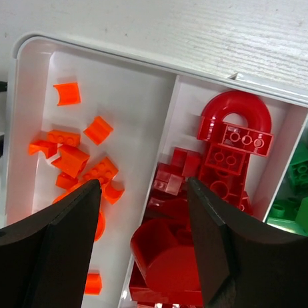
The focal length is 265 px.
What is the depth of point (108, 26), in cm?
19.2
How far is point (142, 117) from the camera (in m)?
0.200
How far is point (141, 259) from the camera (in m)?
0.174
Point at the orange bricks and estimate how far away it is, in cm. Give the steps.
Position in the image: (74, 163)
Edges: (62, 171), (77, 147)
Size in the image = sqrt((77 - 62)**2 + (171 - 147)**2) = 28 px
Real size ~ 2.2 cm
Distance = focal length * real size / size in the image = 265 * 2.2 / 28 = 20.8 cm
